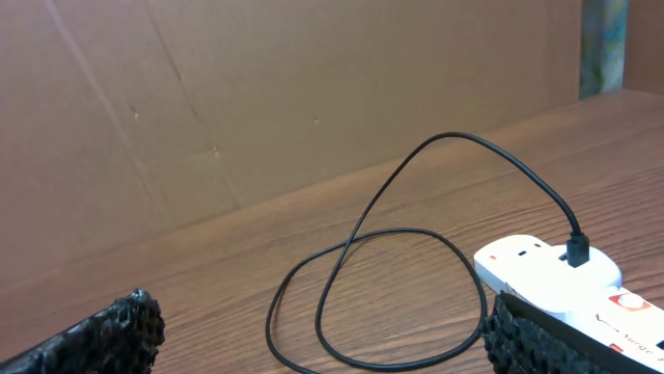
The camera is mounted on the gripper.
How far is the black plug from the end effector fingertips in cm? Round it. Return JSON.
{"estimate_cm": 24}

